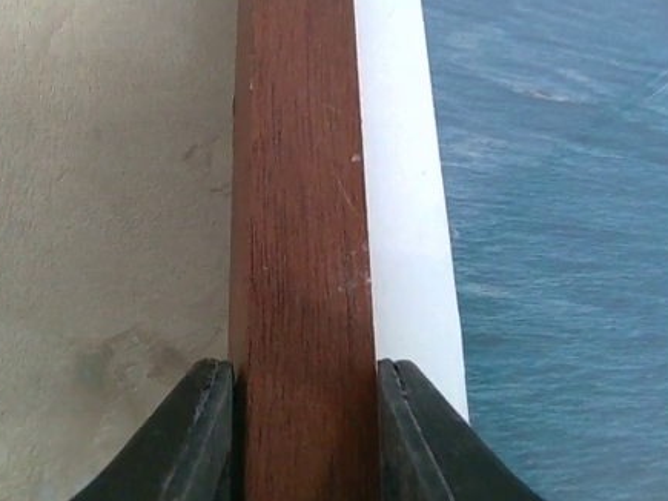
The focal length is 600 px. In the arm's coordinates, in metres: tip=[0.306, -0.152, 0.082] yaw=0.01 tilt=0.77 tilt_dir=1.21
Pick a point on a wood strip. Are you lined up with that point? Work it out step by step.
Wood strip: at (318, 208)
Spot straight below the gripper: (306, 395)
Gap right in the picture ≈ 0.005 m
Gap up in the picture ≈ 0.032 m
Picture right, in the arm's axes = (cos(yaw), sin(yaw)) = (cos(0.01), sin(0.01)) = (1.000, 0.010)
Picture up, in the arm's axes = (-sin(yaw), cos(yaw)) = (-0.010, 1.000)
Move = gap right × picture right + gap up × picture up = 0.005 × (1.000, 0.010) + 0.032 × (-0.010, 1.000) = (0.005, 0.032) m
Target = tip + move = (0.306, -0.152) + (0.005, 0.032) = (0.311, -0.120) m
Length of the move = √(0.005² + 0.032²) = 0.032 m
Lined up (within 0.02 m)? 0.032 ≥ 0.02, so no
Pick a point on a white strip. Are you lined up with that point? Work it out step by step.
White strip: at (416, 318)
Spot straight below the gripper: (306, 395)
Gap right in the picture ≈ 0.055 m
Gap up in the picture ≈ 0.014 m
Picture right, in the arm's axes = (cos(yaw), sin(yaw)) = (cos(0.01), sin(0.01)) = (1.000, 0.010)
Picture up, in the arm's axes = (-sin(yaw), cos(yaw)) = (-0.010, 1.000)
Move = gap right × picture right + gap up × picture up = 0.055 × (1.000, 0.010) + 0.014 × (-0.010, 1.000) = (0.055, 0.015) m
Target = tip + move = (0.306, -0.152) + (0.055, 0.015) = (0.361, -0.137) m
Length of the move = √(0.055² + 0.015²) = 0.057 m
Lined up (within 0.02 m)? 0.057 ≥ 0.02, so no
